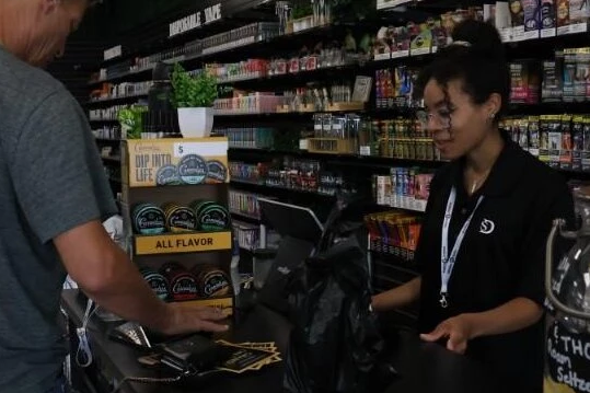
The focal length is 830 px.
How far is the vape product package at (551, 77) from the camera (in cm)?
370.7
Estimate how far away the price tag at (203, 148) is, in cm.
265.4
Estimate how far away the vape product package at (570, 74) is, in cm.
359.4
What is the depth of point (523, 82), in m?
3.83
